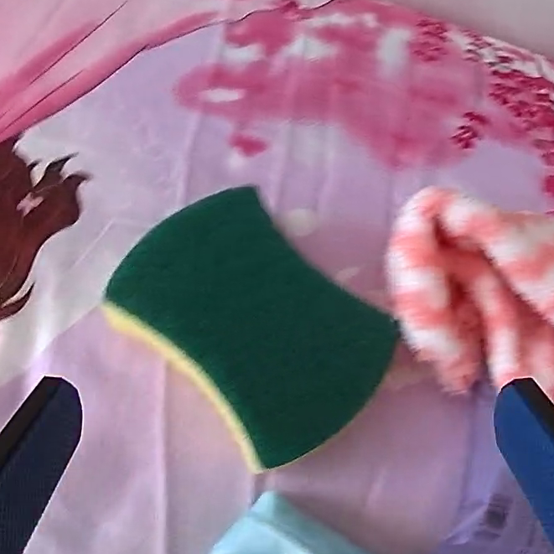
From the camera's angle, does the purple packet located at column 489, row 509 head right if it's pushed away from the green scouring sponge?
yes
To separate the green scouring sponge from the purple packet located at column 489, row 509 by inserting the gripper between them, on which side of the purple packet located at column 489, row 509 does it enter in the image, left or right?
left
